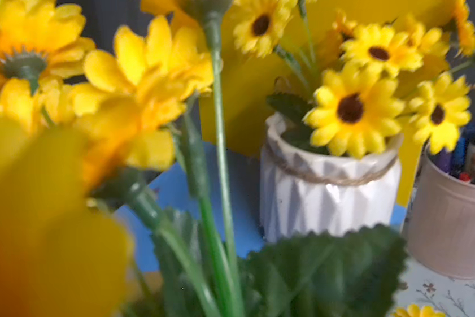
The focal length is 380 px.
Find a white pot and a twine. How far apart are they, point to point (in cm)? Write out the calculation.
White pot: pixel (335, 195), depth ≈ 22.1 cm
Twine: pixel (305, 176), depth ≈ 22.4 cm
Gap across the image ≈ 2.0 cm
Depth gap = 22.4 - 22.1 = 0.3 cm
Distance = √(gap across the image² + depth gap²) = √(2.0² + 0.3²) = 2.0 cm
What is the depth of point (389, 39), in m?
0.209
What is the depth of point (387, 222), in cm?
24.7
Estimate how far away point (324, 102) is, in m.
0.166
